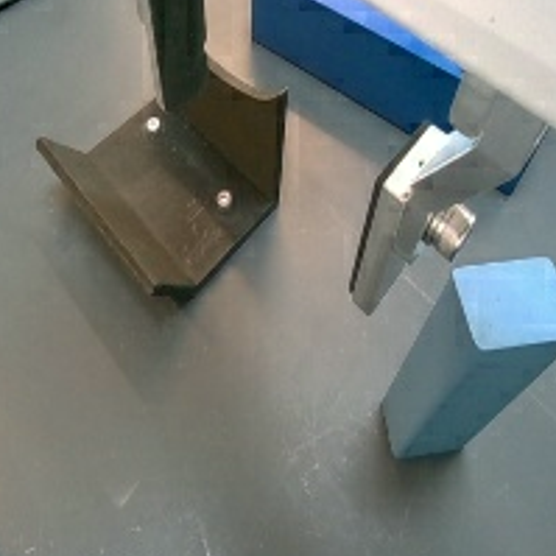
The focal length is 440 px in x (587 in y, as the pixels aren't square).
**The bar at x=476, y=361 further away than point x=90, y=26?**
No.

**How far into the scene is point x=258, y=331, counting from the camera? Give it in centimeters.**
About 26.4 cm.

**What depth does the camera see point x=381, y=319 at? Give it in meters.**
About 0.273 m.

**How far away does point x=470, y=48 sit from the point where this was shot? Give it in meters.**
About 0.063 m.

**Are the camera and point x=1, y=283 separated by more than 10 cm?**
Yes.

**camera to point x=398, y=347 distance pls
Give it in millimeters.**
About 266 mm.

